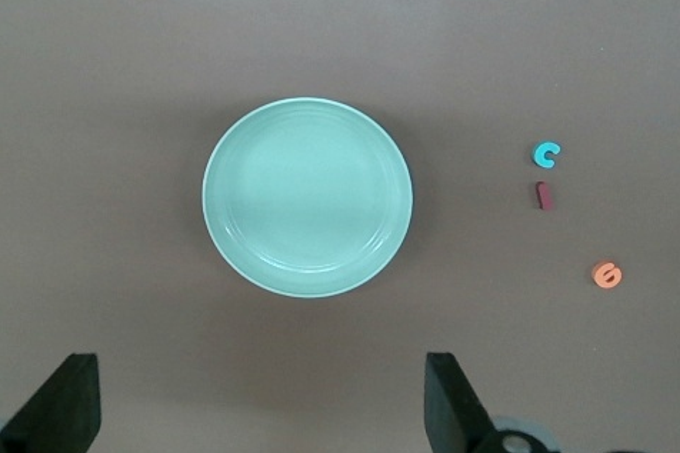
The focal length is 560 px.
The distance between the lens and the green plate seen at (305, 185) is 54 cm.
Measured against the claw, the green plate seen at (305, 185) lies right.
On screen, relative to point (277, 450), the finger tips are higher.
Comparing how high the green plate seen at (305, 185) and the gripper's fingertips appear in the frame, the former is higher.
